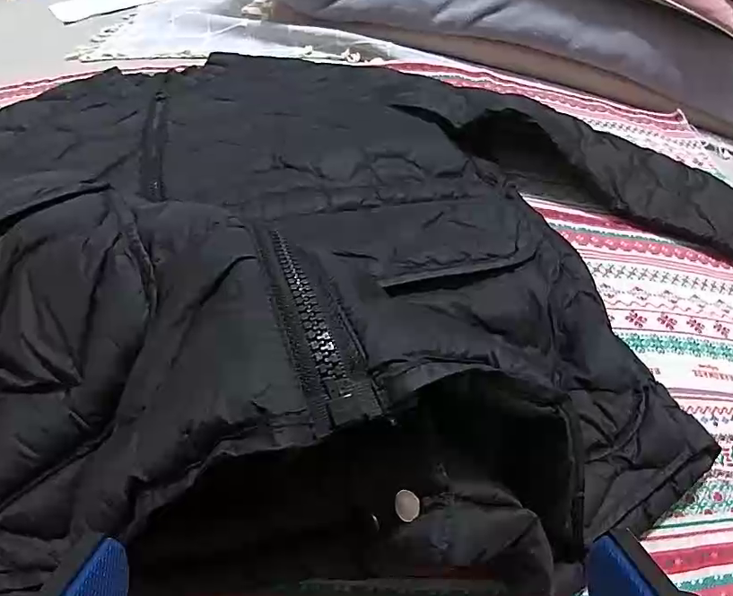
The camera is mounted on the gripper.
depth reading for the spot at pixel (65, 135) = 48 centimeters
measured depth of the spot at pixel (280, 292) = 16 centimeters
the spot at pixel (655, 53) depth = 67 centimeters
the spot at pixel (602, 225) distance from viewpoint = 45 centimeters
range to the spot at pixel (453, 3) = 70 centimeters
measured distance the spot at pixel (453, 3) to the spot at pixel (602, 225) = 44 centimeters
the spot at pixel (595, 493) distance to camera = 25 centimeters
